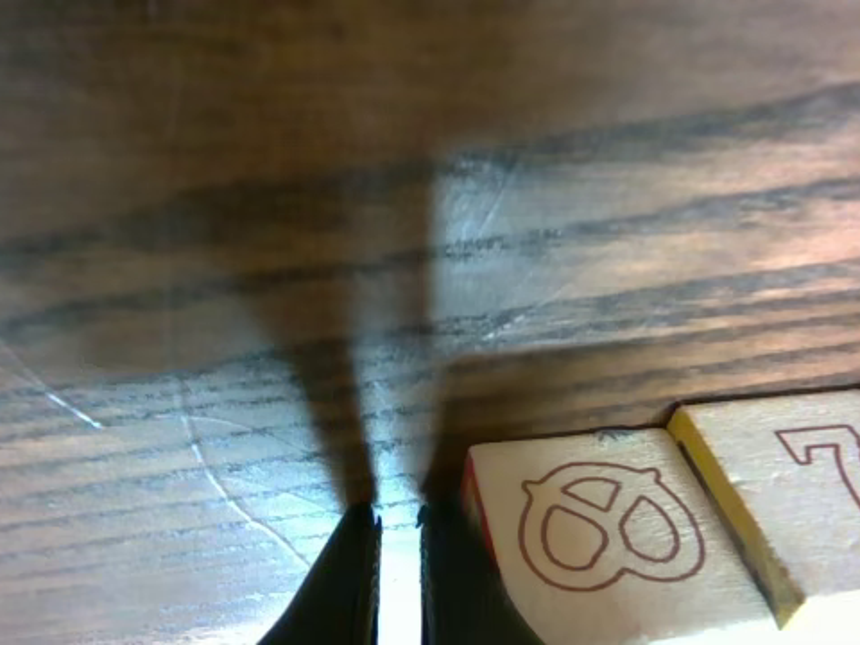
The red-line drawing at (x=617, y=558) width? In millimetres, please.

Maybe 23 mm.

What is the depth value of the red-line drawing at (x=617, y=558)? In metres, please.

It's roughly 0.071 m from the lens.

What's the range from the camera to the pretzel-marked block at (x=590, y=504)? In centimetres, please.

The camera is 7.7 cm from the pretzel-marked block at (x=590, y=504).

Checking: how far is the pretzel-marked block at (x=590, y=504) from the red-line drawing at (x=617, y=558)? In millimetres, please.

8 mm

